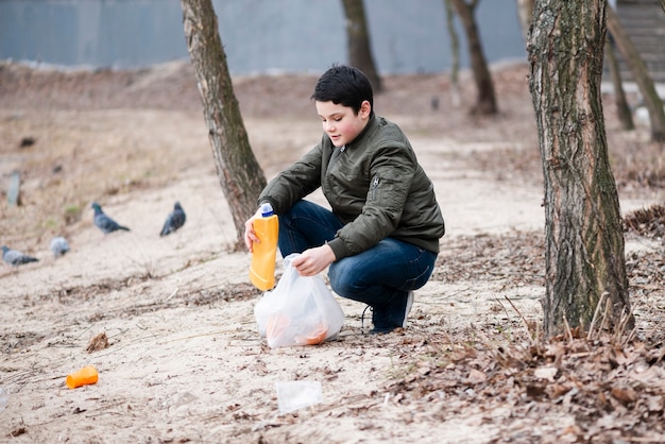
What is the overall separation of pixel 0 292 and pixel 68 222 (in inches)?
256

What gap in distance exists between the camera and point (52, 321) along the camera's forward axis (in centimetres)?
1182

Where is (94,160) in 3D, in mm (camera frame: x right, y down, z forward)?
(-4266, -1093, 29633)

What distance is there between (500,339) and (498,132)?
24482 millimetres

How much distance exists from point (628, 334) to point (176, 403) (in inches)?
81.0

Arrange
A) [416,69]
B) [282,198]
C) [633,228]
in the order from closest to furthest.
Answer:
1. [282,198]
2. [633,228]
3. [416,69]

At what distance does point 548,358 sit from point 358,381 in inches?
40.8

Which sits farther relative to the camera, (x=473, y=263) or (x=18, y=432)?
(x=473, y=263)

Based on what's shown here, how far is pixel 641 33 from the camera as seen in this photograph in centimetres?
3851

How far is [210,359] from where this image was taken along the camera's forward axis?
27.9ft

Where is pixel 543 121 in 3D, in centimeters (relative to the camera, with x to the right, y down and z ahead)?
(92, -44, 720)

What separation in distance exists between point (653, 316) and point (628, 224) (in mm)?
4584

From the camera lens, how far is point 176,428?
7.07 m

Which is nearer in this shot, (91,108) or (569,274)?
(569,274)

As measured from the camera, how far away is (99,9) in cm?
5090

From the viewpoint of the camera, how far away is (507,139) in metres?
29.7

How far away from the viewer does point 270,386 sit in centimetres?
757

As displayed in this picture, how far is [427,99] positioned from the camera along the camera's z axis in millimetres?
44243

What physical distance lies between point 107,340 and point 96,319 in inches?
59.9

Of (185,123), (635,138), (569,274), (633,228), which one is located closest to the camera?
(569,274)

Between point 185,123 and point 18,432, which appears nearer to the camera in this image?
point 18,432

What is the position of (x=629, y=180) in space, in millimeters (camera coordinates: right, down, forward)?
(3275, -463, 18277)

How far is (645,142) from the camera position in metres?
25.0
